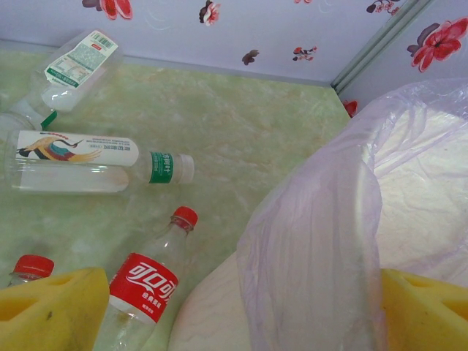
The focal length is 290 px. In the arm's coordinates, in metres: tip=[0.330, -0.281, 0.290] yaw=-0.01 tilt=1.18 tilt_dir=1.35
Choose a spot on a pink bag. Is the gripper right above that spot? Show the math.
Pink bag: pixel (329, 219)
Where the gripper would land: (124, 338)
Error right in the picture ≈ 0.029 m
Error up in the picture ≈ 0.016 m
Picture right, in the arm's axes = (cos(yaw), sin(yaw)) = (cos(-0.01), sin(-0.01)) = (1.000, -0.010)
Picture up, in the arm's axes = (-sin(yaw), cos(yaw)) = (0.010, 1.000)
Move = error right × picture right + error up × picture up = 0.029 × (1.000, -0.010) + 0.016 × (0.010, 1.000) = (0.029, 0.016) m
New position = tip + move = (0.330, -0.281) + (0.029, 0.016) = (0.359, -0.265) m
Length of the move = √(0.029² + 0.016²) = 0.033 m
Lined up (within 0.02 m)? 0.033 ≥ 0.02, so no
